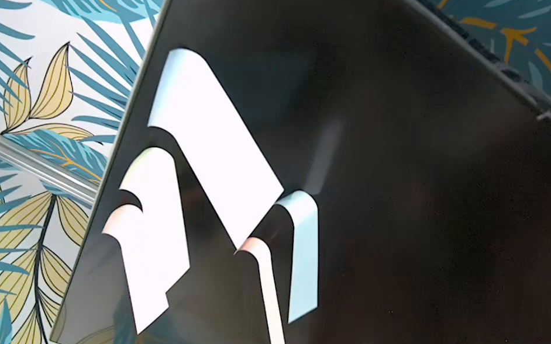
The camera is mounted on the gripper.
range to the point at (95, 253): 327 mm
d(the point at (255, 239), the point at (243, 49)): 133 mm
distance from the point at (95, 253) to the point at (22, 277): 639 mm
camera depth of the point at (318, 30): 140 mm
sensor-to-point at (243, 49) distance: 154 mm
